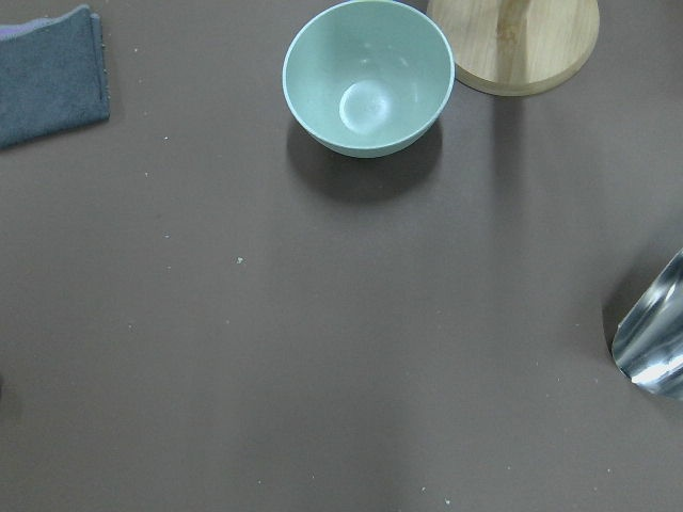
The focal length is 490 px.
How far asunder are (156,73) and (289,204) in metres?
0.190

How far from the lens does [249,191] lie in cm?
43.2

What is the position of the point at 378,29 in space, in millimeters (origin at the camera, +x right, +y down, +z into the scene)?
(30, -189, 413)

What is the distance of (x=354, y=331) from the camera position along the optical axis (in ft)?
1.299

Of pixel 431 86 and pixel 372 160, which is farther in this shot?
pixel 372 160

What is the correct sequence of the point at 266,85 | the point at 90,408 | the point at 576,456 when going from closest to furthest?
the point at 576,456
the point at 90,408
the point at 266,85

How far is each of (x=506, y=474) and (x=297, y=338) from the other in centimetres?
18.6

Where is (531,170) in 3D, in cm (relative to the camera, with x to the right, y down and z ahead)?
(15.8, -7.0, 41.2)

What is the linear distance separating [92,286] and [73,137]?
0.147 meters

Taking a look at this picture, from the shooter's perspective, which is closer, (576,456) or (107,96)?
(576,456)

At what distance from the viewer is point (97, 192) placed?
1.464ft

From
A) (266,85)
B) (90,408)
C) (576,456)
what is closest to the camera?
(576,456)

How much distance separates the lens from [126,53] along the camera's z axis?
477 mm

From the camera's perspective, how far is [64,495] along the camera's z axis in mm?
388

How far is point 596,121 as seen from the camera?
0.417 metres

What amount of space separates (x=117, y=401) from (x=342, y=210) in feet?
0.791

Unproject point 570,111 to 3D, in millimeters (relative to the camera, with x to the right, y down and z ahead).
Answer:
(194, -122, 421)

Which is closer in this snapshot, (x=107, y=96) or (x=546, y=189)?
(x=546, y=189)

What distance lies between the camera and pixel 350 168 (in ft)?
1.404

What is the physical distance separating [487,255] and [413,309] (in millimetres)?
74

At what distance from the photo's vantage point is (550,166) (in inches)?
16.20

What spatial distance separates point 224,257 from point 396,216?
5.91 inches

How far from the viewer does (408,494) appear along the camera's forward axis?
365 mm
